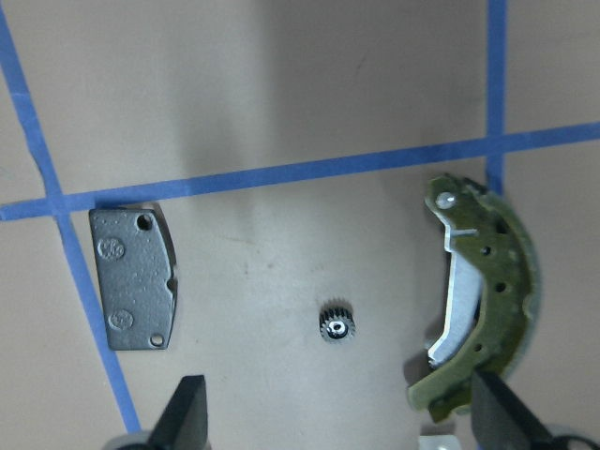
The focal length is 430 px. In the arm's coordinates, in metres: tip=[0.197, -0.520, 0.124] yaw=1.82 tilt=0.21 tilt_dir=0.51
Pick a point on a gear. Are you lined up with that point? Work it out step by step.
Gear: pixel (338, 327)
Spot straight below the gripper: (314, 267)
Error right in the picture: about 0.015 m
Error up in the picture: about -0.039 m
Picture right, in the arm's axes = (cos(yaw), sin(yaw)) = (cos(1.82), sin(1.82)) = (-0.247, 0.969)
Picture up, in the arm's axes = (-sin(yaw), cos(yaw)) = (-0.969, -0.247)
Move = error right * picture right + error up * picture up = 0.015 * (-0.247, 0.969) + (-0.039) * (-0.969, -0.247) = (0.034, 0.024) m
New position = tip + move = (0.197, -0.520) + (0.034, 0.024) = (0.231, -0.496) m
Length of the move = sqrt(0.034^2 + 0.024^2) = 0.042 m
Lined up (within 0.02 m)? 0.042 >= 0.02, so no
